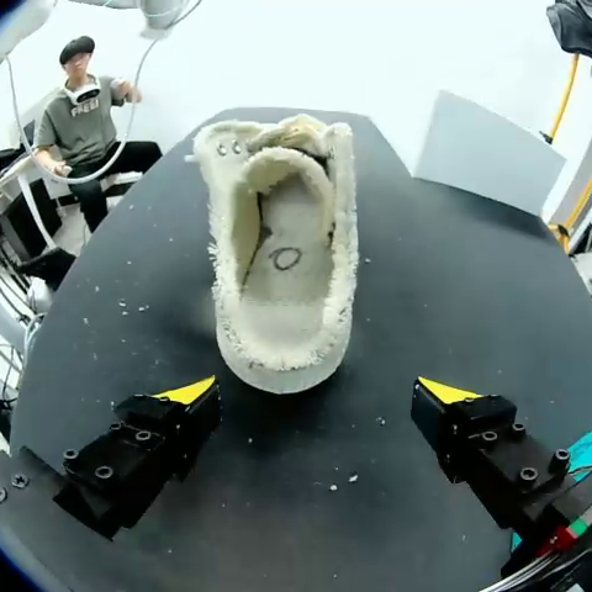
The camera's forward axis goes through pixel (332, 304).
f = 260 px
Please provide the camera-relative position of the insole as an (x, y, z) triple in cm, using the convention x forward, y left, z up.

16.7, 2.1, 0.4

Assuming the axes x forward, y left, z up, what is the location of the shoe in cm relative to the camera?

18.4, 2.5, 2.9

